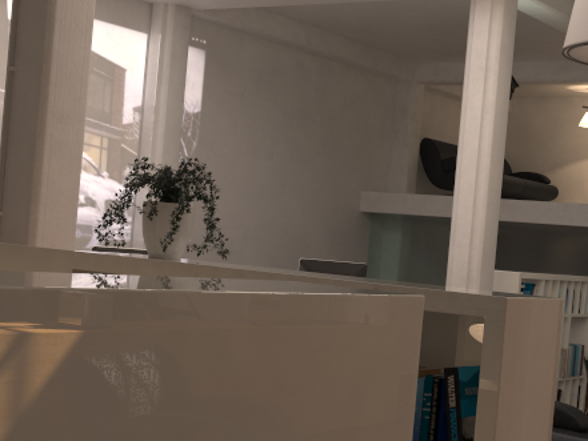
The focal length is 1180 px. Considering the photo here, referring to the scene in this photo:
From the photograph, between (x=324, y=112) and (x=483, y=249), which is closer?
(x=483, y=249)

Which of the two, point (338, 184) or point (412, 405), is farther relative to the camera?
point (338, 184)

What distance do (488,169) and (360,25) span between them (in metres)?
5.58

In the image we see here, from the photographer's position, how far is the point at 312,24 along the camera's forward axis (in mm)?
18021

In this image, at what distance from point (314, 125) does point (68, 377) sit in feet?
54.2

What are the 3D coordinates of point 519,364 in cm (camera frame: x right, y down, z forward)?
(87, 55, 451)

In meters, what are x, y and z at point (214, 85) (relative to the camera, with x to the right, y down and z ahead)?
(-1.13, -1.91, 16.93)

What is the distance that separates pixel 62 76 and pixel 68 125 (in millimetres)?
323

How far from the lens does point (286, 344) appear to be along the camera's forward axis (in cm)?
325

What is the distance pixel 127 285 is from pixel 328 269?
482 inches

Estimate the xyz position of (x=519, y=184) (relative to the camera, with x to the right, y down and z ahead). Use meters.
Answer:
(4.11, -0.66, 21.47)

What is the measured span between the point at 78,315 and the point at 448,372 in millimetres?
2232

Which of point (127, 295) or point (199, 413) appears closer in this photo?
point (127, 295)

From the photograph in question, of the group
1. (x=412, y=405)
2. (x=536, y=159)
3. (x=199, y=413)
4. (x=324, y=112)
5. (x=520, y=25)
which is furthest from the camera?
(x=536, y=159)

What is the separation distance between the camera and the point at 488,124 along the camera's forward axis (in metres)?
12.8

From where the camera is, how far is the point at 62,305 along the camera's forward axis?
8.44 feet

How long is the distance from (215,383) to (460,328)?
2176 mm

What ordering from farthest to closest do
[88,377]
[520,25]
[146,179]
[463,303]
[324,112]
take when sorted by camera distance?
1. [324,112]
2. [520,25]
3. [146,179]
4. [463,303]
5. [88,377]

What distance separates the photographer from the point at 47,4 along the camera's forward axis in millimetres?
7680

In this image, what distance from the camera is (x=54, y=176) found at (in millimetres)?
7750

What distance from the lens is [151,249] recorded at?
18.7ft

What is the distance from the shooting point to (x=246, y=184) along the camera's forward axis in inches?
695

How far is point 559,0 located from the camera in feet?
46.1
